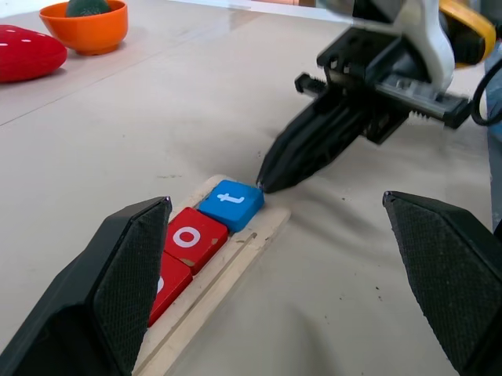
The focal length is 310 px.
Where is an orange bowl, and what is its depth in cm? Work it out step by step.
Pixel: (98, 34)
Edge pixels: (49, 30), (127, 26)
Apparent size = √((127 - 49)² + (30 - 26)²) = 78 px
Actual size ≈ 9.2 cm
Distance from the camera = focal length × actual size / apparent size = 310 × 9.2 / 78 = 36.6 cm
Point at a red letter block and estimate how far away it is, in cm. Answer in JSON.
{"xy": [196, 236], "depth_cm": 16.9}
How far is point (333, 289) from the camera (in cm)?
15.4
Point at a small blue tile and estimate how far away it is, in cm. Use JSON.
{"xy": [234, 201], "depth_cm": 18.7}
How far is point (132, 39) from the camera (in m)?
0.468
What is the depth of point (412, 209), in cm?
8.7
